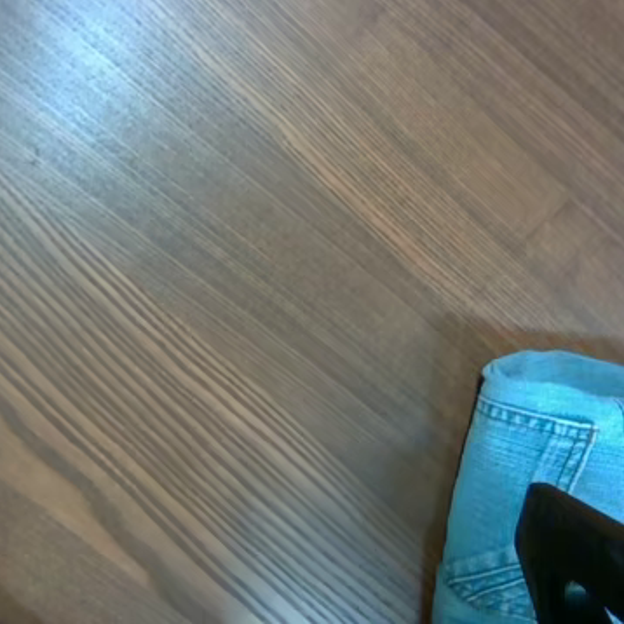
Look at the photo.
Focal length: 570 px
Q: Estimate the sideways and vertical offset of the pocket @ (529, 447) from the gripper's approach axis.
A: 0.164 m to the right, 0.143 m down
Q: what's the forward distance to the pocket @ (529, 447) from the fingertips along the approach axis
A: 0.189 m
